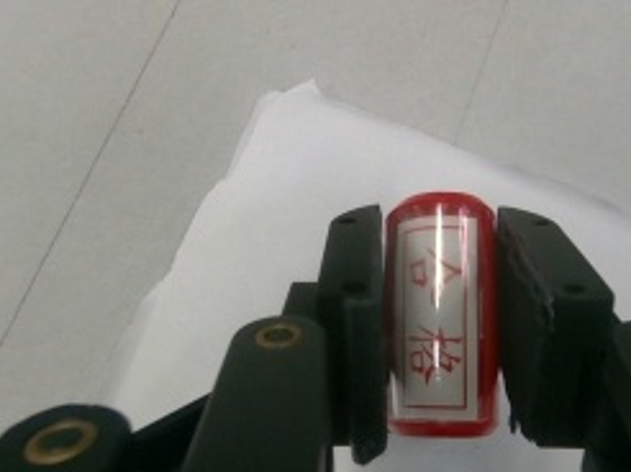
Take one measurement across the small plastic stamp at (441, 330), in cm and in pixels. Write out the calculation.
Actual size ≈ 4.6 cm
Edges: (441, 193), (441, 437)
Size in pixels = 437 - 193 = 244 px
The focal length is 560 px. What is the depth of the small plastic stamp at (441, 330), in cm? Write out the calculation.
Distance from the camera = focal length × actual size / size in pixels = 560 × 4.6 / 244 = 10.6 cm
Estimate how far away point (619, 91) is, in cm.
16.7
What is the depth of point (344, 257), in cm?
9.5
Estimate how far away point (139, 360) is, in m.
0.139
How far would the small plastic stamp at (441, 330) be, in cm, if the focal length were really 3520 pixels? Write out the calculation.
Distance from the camera = focal length × actual size / size in pixels = 3520 × 4.6 / 244 = 66.4 cm
